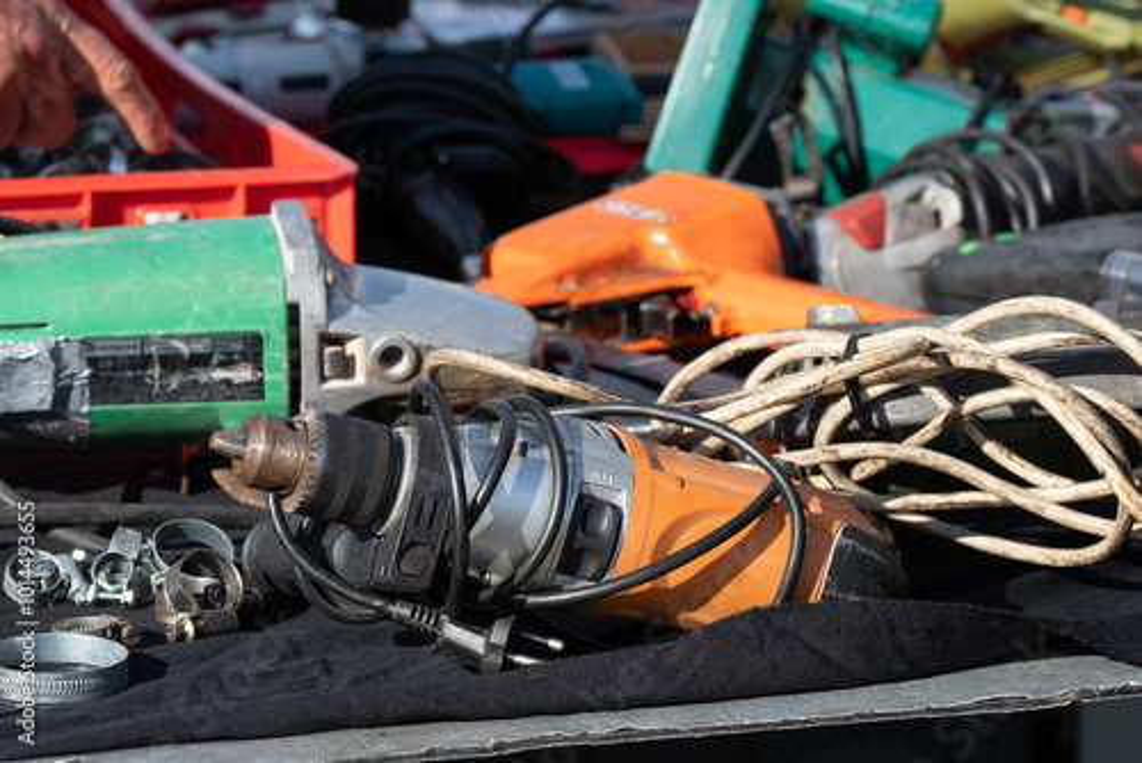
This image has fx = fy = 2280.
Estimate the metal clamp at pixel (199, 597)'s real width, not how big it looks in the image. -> The width across the metal clamp at pixel (199, 597) works out to 4 centimeters.
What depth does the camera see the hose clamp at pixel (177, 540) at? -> The depth of the hose clamp at pixel (177, 540) is 103 centimeters.
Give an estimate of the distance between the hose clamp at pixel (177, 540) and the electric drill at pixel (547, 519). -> The actual distance between the hose clamp at pixel (177, 540) and the electric drill at pixel (547, 519) is close to 22 centimeters.
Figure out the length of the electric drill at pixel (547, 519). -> Judging from the image, the electric drill at pixel (547, 519) is about 27 centimeters long.
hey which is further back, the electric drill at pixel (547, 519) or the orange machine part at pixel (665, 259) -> Comparing the electric drill at pixel (547, 519) with the orange machine part at pixel (665, 259), the object at greater depth is the orange machine part.
